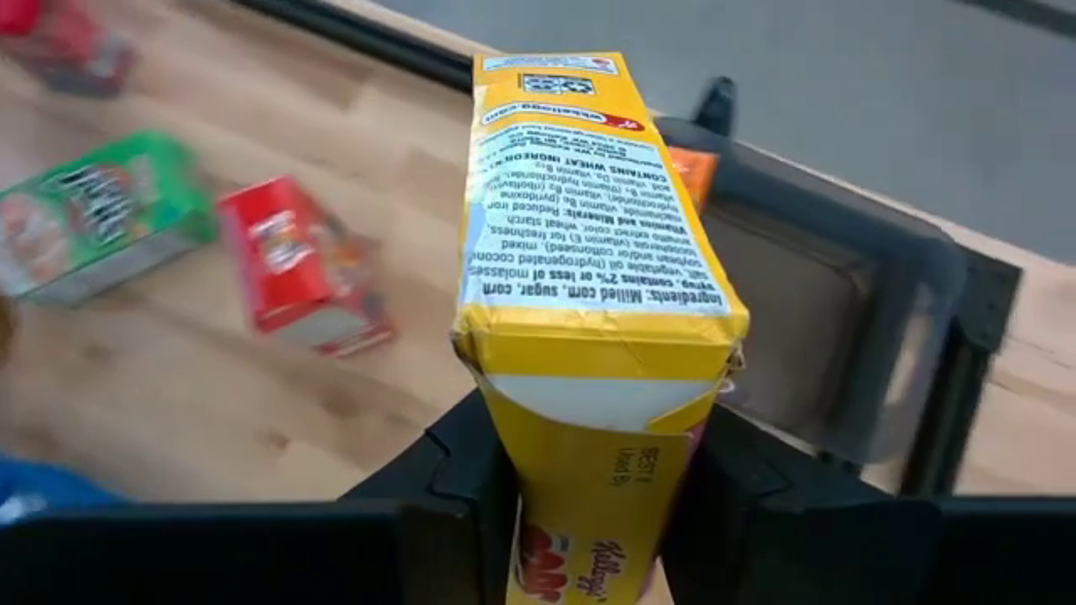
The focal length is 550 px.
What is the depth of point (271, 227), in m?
0.26
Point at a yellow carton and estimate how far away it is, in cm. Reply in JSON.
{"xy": [599, 328], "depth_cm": 6.2}
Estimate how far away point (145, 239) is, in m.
0.35
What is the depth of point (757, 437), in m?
0.07
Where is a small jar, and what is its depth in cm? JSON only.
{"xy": [54, 39], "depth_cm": 35.5}
